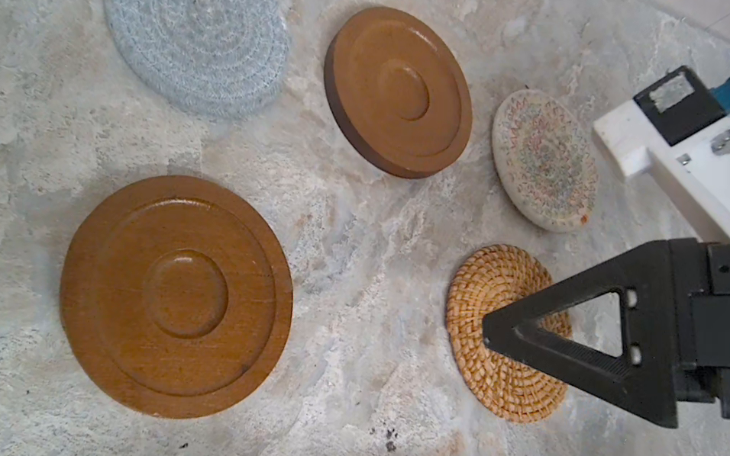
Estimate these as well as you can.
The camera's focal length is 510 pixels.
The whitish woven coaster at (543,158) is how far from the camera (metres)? Around 0.412 metres.
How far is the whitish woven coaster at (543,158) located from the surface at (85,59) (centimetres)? Around 32.0 centimetres.
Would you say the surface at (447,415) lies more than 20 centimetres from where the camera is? Yes.
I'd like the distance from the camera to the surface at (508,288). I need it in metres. Around 0.355 metres.
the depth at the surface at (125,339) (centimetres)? Around 21.4 centimetres.
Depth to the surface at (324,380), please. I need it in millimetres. Around 271 millimetres.
